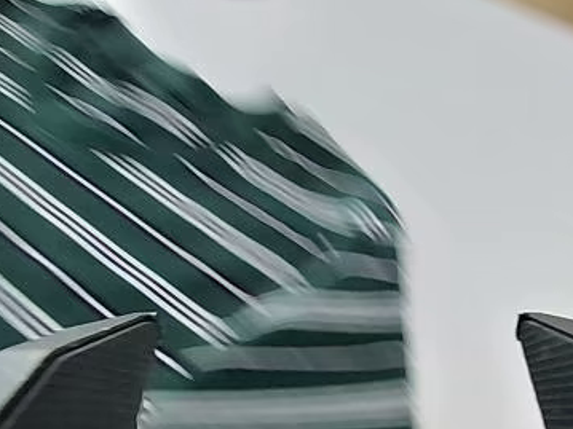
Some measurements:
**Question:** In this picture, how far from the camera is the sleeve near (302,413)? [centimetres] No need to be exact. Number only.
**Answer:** 16

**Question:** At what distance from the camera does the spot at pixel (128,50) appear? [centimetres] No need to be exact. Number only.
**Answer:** 32

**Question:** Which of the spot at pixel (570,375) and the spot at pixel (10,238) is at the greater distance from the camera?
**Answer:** spot at pixel (10,238)

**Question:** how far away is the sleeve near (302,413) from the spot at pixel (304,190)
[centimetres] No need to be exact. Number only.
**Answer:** 11

